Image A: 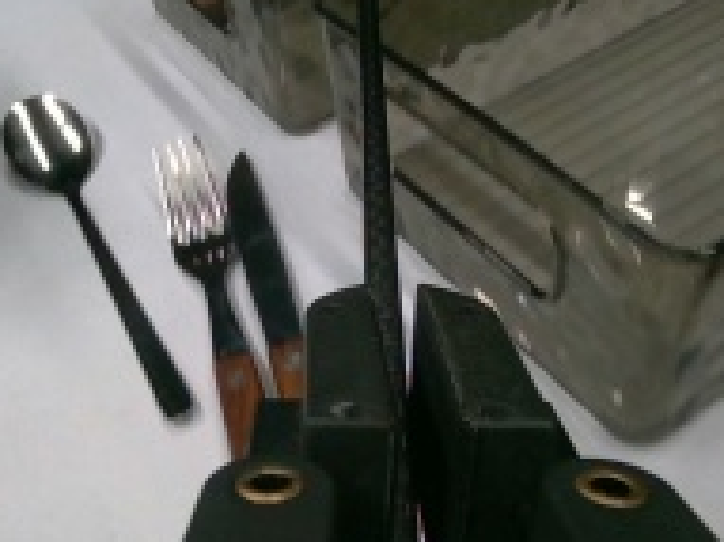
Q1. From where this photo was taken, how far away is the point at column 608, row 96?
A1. 333 millimeters

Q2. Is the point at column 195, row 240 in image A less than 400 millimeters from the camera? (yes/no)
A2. yes

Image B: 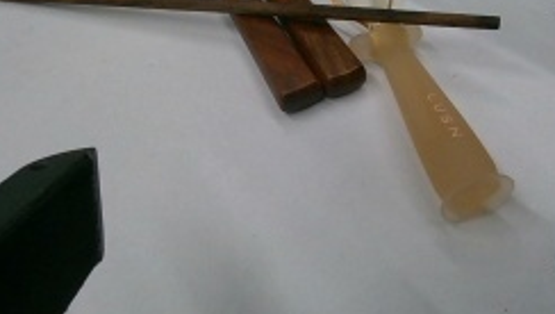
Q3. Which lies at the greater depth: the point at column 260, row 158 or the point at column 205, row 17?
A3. the point at column 205, row 17

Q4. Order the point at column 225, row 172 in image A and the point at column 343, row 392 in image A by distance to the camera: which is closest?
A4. the point at column 343, row 392 in image A

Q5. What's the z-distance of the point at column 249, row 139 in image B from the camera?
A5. 173 millimeters

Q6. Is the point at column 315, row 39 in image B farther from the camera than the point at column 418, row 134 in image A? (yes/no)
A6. no

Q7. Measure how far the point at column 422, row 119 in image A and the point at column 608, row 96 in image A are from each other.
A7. 128 millimeters

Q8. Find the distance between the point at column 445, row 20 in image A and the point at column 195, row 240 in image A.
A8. 121 millimeters

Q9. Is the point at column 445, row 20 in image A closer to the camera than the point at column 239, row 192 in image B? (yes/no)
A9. no

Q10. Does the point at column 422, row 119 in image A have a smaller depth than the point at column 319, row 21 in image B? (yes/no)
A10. no

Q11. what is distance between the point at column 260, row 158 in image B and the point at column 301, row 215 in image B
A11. 27 millimeters

